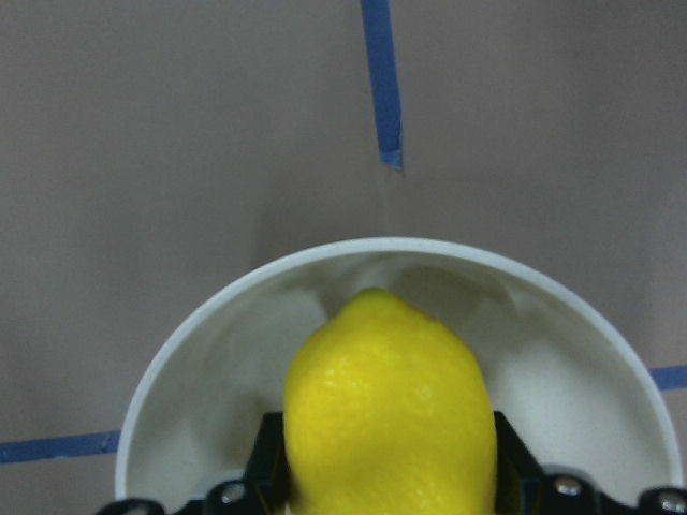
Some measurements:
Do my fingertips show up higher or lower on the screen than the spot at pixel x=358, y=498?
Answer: Higher.
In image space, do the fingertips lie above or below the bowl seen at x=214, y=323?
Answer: Below.
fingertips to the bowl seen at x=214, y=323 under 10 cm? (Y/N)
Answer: Y.
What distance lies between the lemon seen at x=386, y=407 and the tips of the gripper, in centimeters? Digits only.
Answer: 3.8
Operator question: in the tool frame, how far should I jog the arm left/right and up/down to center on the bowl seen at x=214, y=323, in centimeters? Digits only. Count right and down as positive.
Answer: (-5.7, -3.4)
